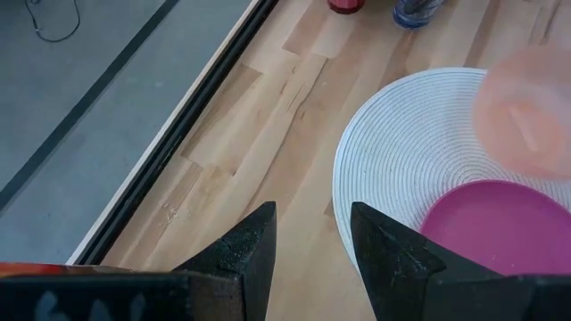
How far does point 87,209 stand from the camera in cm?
133.2

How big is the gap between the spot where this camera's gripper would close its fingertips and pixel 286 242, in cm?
27.2

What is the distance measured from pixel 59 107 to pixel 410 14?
5.857 ft

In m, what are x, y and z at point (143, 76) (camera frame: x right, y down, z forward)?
(-0.783, -0.472, 1.552)

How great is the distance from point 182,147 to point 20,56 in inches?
77.37

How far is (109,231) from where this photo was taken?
375 mm

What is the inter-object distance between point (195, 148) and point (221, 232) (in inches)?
5.07

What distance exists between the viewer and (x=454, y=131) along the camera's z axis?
1.301 feet

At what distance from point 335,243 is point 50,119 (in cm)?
177.4

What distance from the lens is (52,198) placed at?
1.364 m

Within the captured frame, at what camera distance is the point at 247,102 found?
43.8 centimetres

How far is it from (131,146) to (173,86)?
375mm

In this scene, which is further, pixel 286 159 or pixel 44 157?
pixel 44 157

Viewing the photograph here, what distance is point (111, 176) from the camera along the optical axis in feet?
4.510

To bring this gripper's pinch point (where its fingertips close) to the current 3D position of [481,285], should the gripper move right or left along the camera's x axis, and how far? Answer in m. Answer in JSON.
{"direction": "right", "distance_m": 0.019}

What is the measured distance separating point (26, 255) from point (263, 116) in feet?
4.951

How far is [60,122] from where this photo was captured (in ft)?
4.912

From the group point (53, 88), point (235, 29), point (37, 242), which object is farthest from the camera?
point (53, 88)

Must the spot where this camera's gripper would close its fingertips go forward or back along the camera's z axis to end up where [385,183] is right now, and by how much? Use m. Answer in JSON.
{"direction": "forward", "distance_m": 0.271}

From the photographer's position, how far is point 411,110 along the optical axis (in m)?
0.411

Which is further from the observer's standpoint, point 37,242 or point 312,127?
point 37,242

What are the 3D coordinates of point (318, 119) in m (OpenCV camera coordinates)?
(0.045, -0.065, 0.420)

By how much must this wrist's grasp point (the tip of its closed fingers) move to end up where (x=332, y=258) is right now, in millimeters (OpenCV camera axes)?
(45, 98, 248)

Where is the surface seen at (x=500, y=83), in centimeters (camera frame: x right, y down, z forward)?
(29.7, -11.2, 40.0)

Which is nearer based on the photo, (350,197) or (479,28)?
(350,197)

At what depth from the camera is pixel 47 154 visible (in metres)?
1.443

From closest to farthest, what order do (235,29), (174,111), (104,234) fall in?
(104,234) → (174,111) → (235,29)
